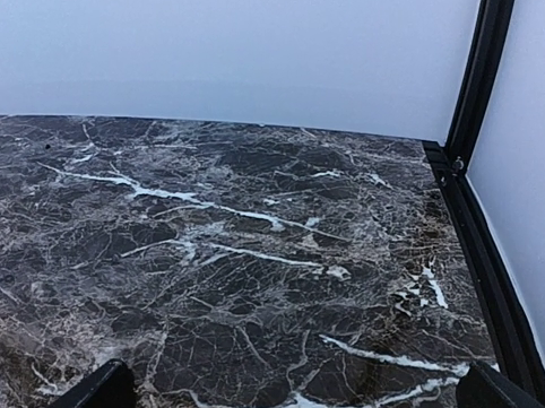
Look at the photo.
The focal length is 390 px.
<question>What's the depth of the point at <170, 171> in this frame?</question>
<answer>~36.5 cm</answer>
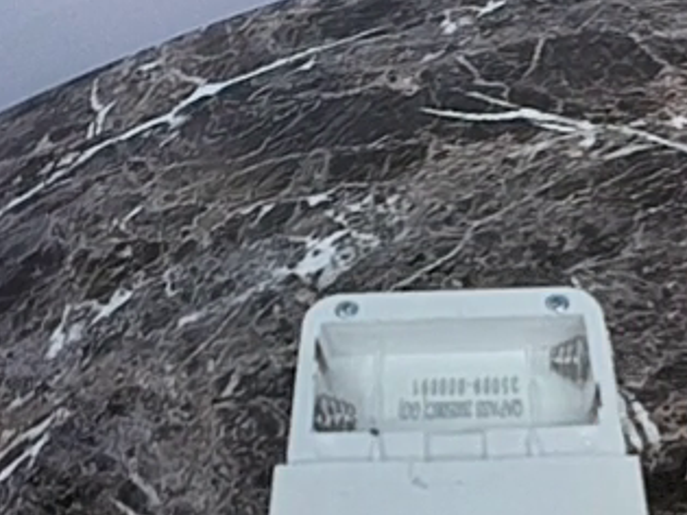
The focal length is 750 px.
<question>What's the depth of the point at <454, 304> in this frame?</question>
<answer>~12.6 cm</answer>
